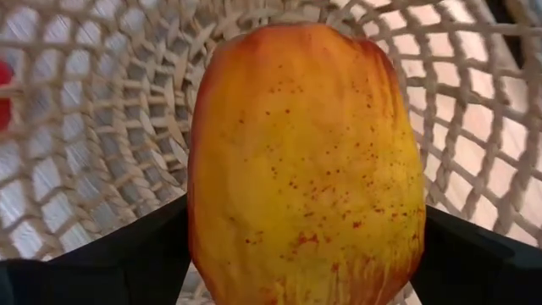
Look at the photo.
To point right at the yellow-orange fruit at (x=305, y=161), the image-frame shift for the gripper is up.
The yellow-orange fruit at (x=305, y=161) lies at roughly 7 centimeters from the camera.
